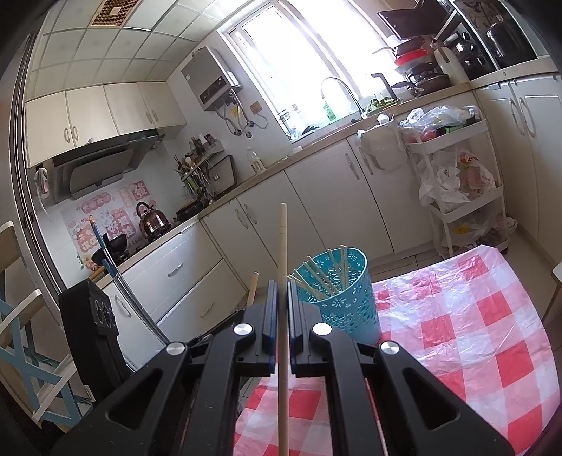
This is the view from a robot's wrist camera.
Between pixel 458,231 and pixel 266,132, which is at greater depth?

Pixel 266,132

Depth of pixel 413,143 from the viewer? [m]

0.6 m

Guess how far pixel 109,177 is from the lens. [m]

1.3 m

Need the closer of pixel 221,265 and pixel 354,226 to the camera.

Pixel 354,226

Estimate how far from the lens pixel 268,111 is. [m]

1.5 m

